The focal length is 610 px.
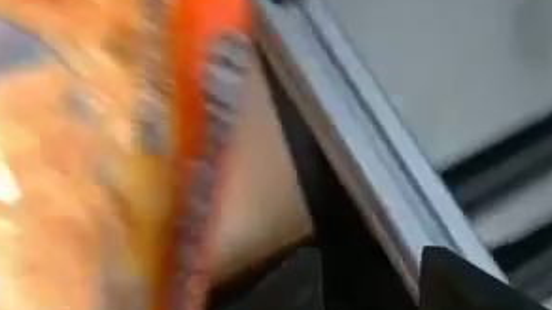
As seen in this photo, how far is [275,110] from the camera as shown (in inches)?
8.45

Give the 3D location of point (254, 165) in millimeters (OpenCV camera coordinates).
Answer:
(-7, 4, 220)

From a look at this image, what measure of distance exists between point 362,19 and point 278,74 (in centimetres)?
4.6

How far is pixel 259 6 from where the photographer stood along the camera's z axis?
0.18m

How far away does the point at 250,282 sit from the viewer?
0.23 metres

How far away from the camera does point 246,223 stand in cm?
22.7

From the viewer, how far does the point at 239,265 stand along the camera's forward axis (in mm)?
231

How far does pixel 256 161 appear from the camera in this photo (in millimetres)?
219

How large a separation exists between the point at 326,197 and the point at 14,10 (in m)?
0.13

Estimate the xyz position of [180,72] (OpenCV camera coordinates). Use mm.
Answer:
(-24, -21, 161)

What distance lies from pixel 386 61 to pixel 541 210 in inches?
4.02

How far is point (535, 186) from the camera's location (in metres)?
0.26

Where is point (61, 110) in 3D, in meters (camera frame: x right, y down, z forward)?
(-0.051, -0.011, 0.150)

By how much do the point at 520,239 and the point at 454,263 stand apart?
0.19 metres

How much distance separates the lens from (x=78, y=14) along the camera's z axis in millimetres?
149

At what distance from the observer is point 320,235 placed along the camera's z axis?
0.787 ft
